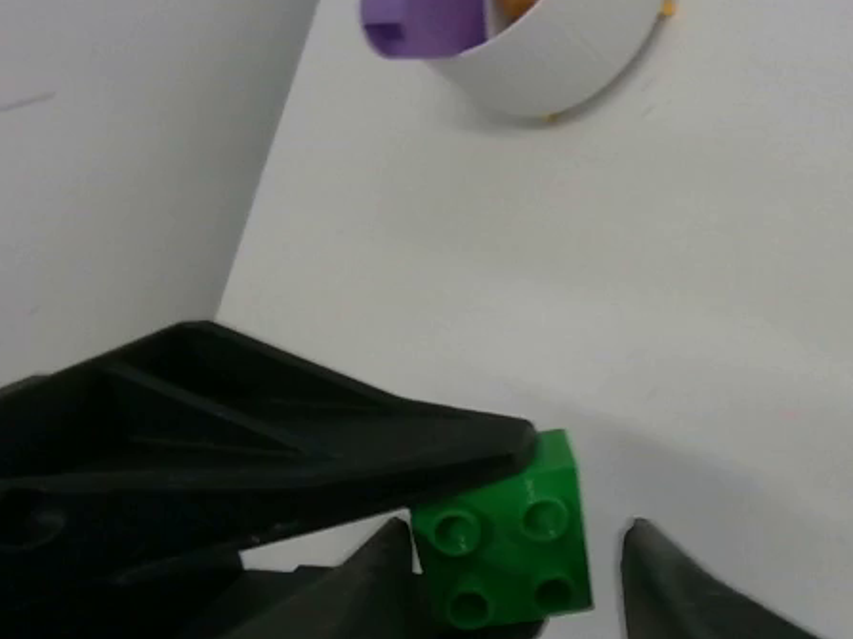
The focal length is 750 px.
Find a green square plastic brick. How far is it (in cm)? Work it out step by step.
Location: (500, 546)
Edges: (418, 552), (580, 517)
Span in the image = sqrt((580 - 418)^2 + (552 - 517)^2) = 166 px
Physical span: about 3.1 cm
Distance from the camera = focal length * physical span / span in the image = 750 * 3.1 / 166 = 14.0 cm
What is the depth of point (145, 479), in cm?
11.4
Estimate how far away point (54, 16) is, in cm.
55.7
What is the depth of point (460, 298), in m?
0.48
